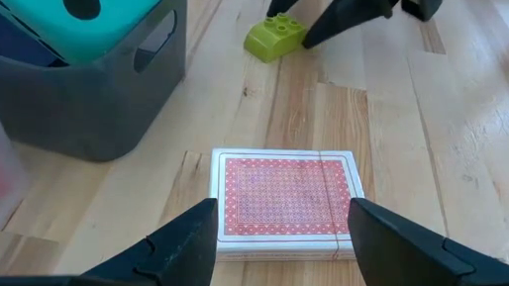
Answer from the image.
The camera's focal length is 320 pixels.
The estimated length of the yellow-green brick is two inches.
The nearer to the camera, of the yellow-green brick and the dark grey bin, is the dark grey bin.
